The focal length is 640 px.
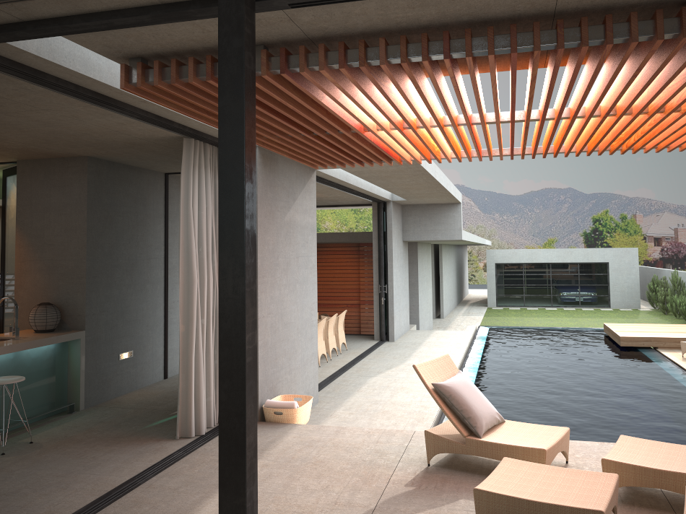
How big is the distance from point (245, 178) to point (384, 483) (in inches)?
130

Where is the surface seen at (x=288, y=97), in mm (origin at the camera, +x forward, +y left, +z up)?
(4151, 361, 1052)

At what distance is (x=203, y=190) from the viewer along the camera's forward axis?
21.4 ft

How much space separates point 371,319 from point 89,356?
12.6 metres

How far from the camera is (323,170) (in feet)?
30.8

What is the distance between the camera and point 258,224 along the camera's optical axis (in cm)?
695

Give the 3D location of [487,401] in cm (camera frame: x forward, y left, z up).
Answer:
(568, -126, -125)

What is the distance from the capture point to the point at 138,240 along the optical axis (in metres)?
8.53

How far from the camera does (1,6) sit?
9.55 feet

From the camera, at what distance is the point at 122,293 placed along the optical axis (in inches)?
323

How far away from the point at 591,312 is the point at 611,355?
15983mm

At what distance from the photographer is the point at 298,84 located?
3.67 metres

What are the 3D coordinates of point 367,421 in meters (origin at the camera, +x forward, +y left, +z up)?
(8.07, -0.30, -2.02)

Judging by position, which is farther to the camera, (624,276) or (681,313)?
(624,276)

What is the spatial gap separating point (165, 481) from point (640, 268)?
111 feet

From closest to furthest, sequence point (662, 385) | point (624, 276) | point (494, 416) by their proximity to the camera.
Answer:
1. point (494, 416)
2. point (662, 385)
3. point (624, 276)

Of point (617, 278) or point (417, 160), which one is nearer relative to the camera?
point (417, 160)

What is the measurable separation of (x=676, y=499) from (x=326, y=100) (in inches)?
148

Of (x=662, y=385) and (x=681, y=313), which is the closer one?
(x=662, y=385)

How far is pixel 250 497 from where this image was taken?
2.70m

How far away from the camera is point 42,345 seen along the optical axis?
6803mm

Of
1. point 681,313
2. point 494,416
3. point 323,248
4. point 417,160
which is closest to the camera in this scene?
point 494,416

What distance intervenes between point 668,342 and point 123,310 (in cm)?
1086
